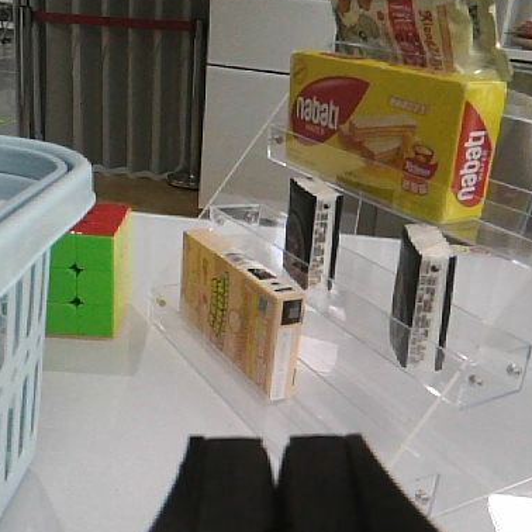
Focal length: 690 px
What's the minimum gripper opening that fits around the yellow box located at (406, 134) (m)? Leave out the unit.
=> 0.092
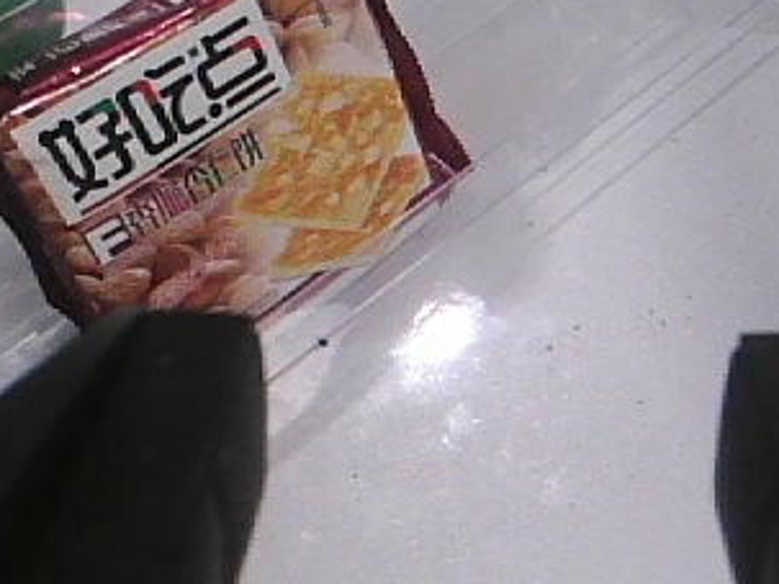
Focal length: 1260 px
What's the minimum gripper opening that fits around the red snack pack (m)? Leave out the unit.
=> 0.137
